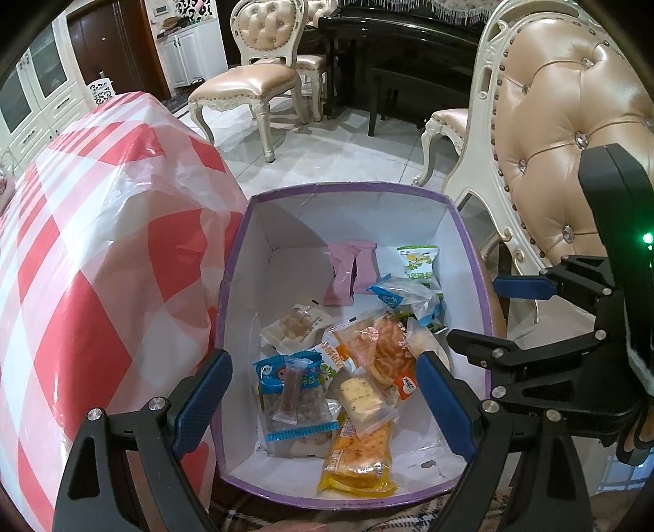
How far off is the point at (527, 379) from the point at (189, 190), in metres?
0.247 m
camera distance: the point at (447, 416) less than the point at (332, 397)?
Yes
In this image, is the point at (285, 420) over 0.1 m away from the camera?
Yes
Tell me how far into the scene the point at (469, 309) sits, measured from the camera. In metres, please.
0.236 m
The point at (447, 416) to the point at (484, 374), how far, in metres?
0.164 m
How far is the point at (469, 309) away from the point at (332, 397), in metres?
0.183 m
